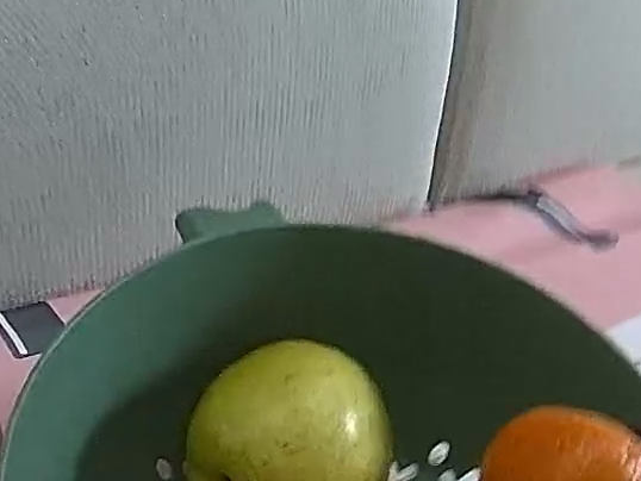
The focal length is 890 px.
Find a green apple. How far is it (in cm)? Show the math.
Position in the image: (287, 441)
Edges: (190, 423), (391, 456)
Apparent span = √((391 − 190)² + (456 − 423)²) = 204 px
Physical span ≈ 6.2 cm
Distance = focal length × physical span / apparent span = 890 × 6.2 / 204 = 27.0 cm
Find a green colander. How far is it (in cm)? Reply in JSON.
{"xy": [459, 344], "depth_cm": 30.2}
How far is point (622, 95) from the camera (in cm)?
49.7
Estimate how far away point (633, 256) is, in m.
0.420
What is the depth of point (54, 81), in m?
0.315
